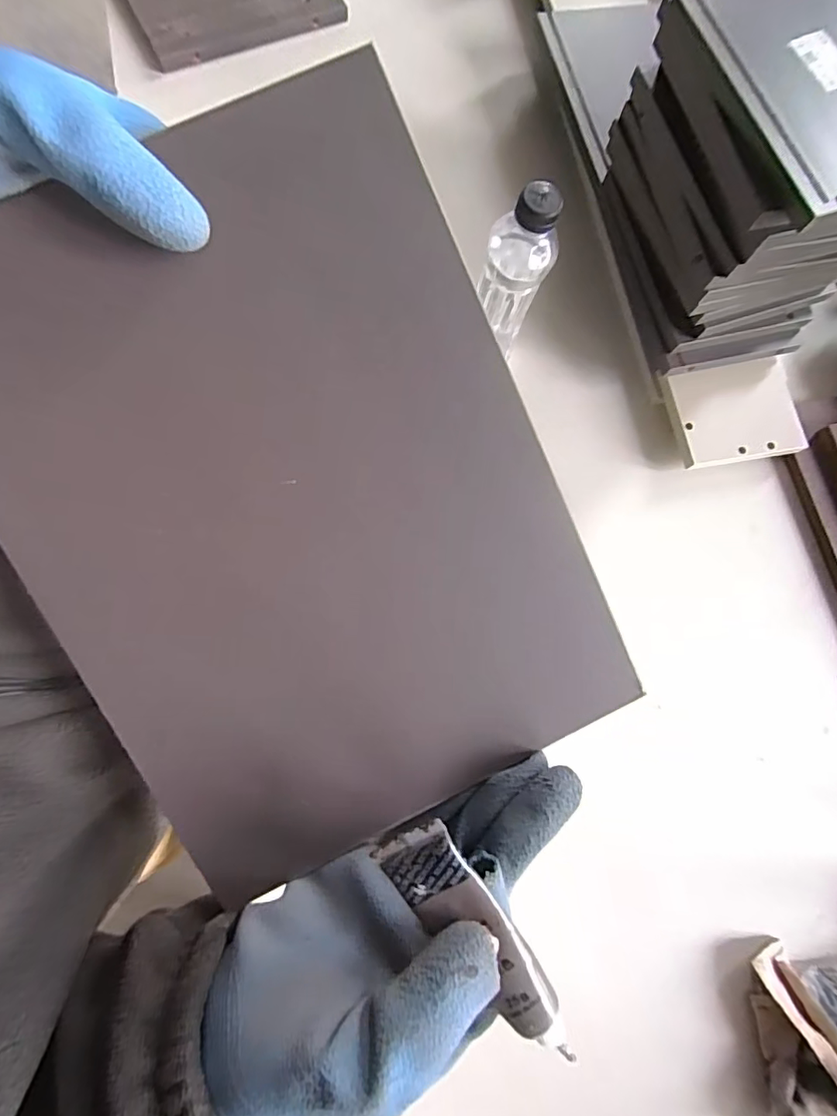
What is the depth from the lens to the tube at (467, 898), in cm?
17.9
